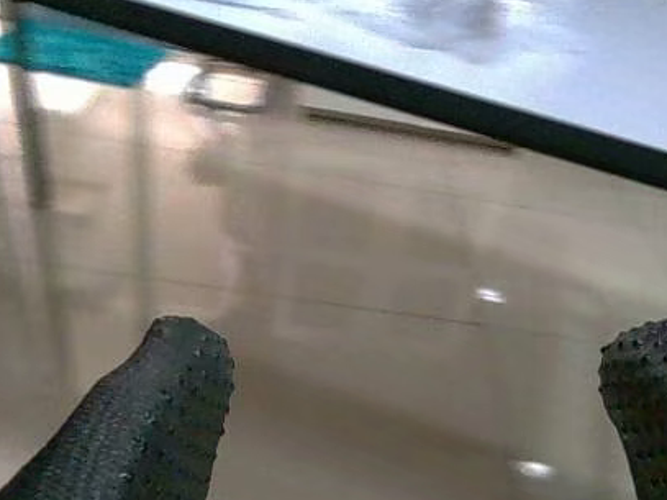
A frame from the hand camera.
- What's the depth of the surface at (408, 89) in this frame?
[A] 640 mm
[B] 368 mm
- B
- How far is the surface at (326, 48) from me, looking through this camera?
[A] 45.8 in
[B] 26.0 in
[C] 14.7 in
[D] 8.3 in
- C
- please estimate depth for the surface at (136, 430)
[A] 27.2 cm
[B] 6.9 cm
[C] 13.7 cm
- B
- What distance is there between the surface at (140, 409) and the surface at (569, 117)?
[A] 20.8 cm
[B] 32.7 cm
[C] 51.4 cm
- B
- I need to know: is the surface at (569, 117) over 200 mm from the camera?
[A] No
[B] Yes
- B
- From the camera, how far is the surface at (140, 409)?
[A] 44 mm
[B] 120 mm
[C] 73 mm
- C
